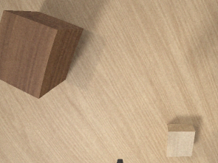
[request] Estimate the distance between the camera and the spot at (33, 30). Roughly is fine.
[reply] 5 inches
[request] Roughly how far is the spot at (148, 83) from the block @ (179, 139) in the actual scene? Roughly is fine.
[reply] 3 inches
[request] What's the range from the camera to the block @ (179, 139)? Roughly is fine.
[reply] 7 inches
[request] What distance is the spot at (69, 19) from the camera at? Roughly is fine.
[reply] 7 inches
